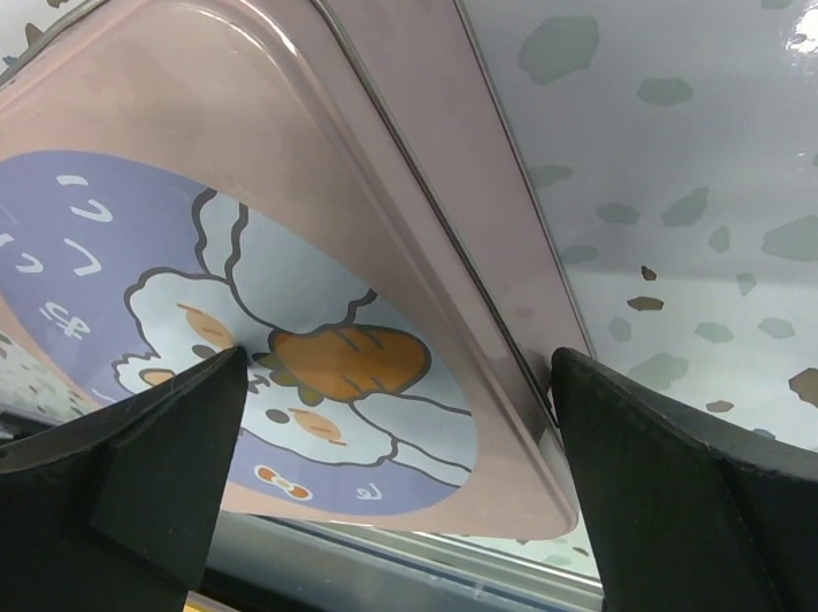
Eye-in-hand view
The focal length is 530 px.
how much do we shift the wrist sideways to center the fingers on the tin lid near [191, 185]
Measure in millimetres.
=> Left: 41 mm.
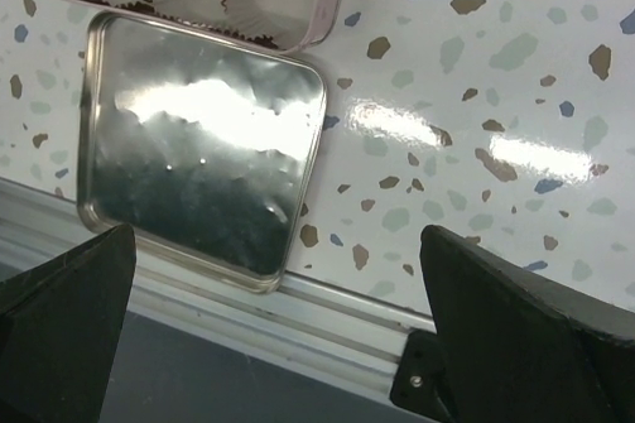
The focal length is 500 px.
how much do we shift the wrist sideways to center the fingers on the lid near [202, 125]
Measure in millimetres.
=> Left: 57 mm.
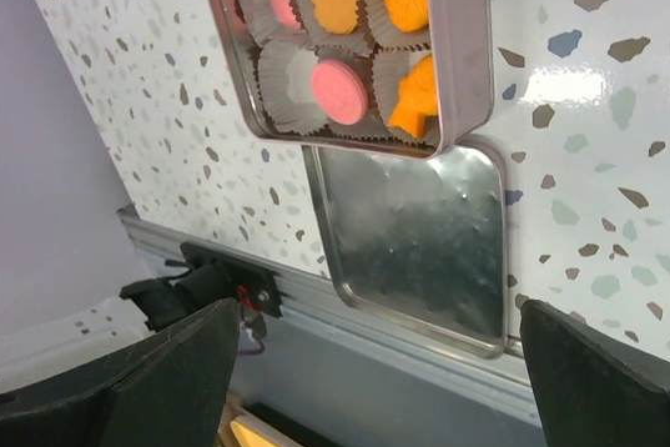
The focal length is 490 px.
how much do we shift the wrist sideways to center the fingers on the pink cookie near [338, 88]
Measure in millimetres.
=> Left: 27 mm.
